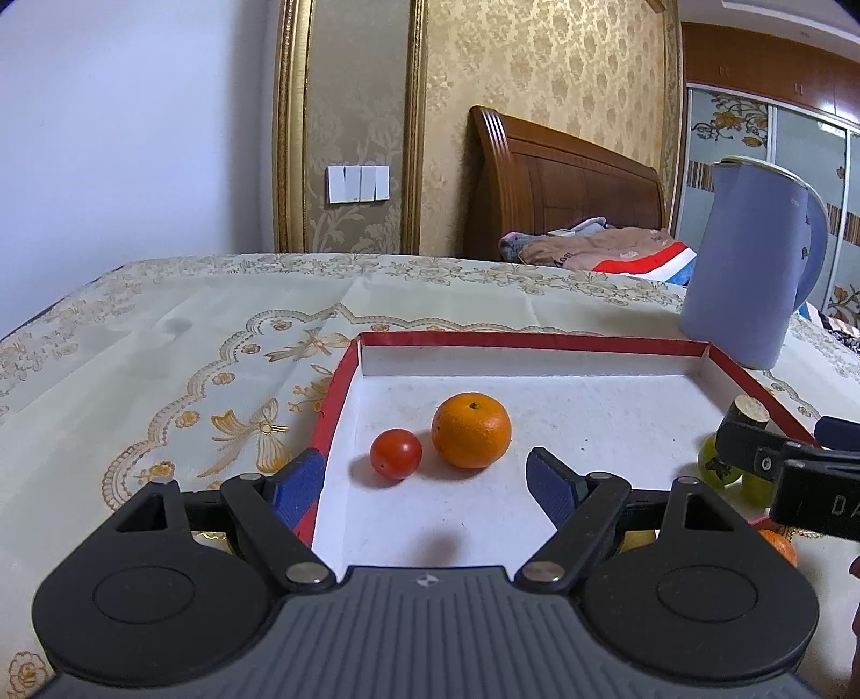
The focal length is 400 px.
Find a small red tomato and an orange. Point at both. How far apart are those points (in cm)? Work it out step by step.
Small red tomato: at (395, 452), depth ~ 19.7 cm
Orange: at (470, 426), depth ~ 20.3 cm
Gap in the image plane ~ 4.0 cm
Depth gap = 20.3 - 19.7 = 0.6 cm
Distance = sqrt(gap in the image plane**2 + depth gap**2) = sqrt(4.0**2 + 0.6**2) = 4.0 cm
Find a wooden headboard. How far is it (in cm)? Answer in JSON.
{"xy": [542, 180], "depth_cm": 127.3}
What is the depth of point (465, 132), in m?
1.107
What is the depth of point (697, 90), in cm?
231.2
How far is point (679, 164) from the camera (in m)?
2.549
